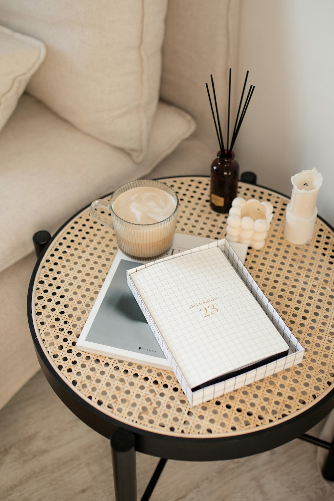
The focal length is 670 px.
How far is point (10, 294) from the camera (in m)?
1.178
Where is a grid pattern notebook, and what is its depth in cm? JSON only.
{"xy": [206, 317], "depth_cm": 93.7}
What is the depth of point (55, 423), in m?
1.291
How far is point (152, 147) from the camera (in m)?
1.338
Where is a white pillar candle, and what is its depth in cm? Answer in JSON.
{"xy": [303, 206], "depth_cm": 104.4}
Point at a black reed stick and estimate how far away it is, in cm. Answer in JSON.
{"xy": [237, 119], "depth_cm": 112.3}
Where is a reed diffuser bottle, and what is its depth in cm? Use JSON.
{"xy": [226, 155], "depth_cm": 108.5}
